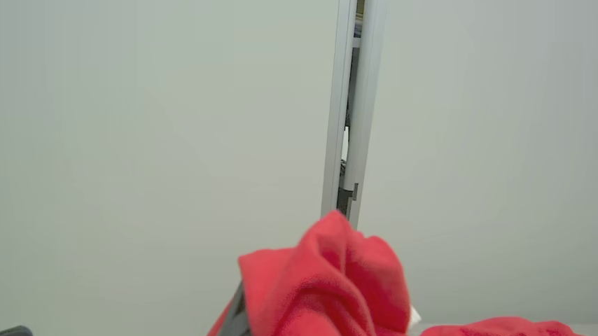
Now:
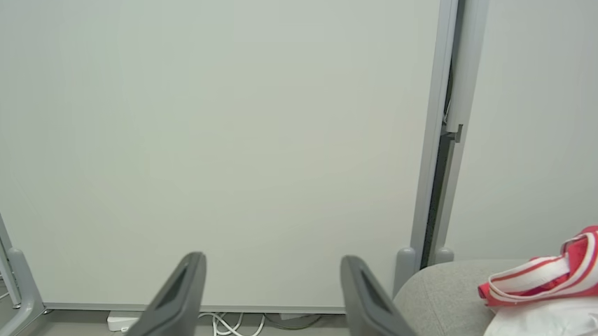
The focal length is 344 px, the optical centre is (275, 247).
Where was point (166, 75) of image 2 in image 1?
[41, 115]
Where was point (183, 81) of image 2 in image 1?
[62, 122]
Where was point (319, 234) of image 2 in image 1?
[219, 291]
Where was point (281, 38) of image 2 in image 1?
[173, 86]
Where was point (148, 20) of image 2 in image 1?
[21, 54]
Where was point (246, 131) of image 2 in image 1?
[135, 180]
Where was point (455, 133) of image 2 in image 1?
[351, 191]
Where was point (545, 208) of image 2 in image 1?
[437, 265]
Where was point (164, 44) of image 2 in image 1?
[39, 81]
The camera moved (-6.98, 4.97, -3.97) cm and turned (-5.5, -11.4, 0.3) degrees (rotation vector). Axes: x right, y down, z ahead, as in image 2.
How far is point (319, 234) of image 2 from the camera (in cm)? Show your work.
Match in image 1: (219, 291)
Lens distortion: small
Corrected for the turn = (219, 291) rotated by (5.5, 11.4, -0.3) degrees = (288, 257)
Disparity in x = 288 - 319 = -31 px
Pixels from centre = 288 - 275 = 13 px
Depth = (focal length × move right - pixels from centre × move ahead) / disparity = (344 × (-6.98) - 13 × (-3.97)) / (-31) = (-2401.12 - (-51.61)) / (-31) = -2349.51 / (-31) = 75.8 cm
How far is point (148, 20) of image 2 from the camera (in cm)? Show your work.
Match in image 1: (21, 54)
Lens distortion: too large to triangulate
Depth ≈ 61.1 cm
